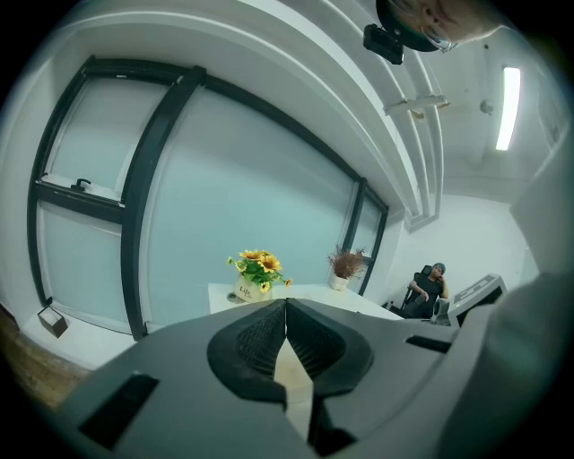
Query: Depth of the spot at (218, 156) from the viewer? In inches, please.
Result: It's 26.2 in away.
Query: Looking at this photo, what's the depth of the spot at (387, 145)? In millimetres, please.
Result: Around 955 mm.
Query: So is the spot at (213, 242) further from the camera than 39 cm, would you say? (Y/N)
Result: Y
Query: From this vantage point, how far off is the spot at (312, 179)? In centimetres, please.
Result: It's 105.2 cm away.
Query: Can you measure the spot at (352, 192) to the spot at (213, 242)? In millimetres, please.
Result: Looks like 1394 mm.
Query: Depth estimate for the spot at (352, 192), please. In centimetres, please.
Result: Depth: 136.9 cm.
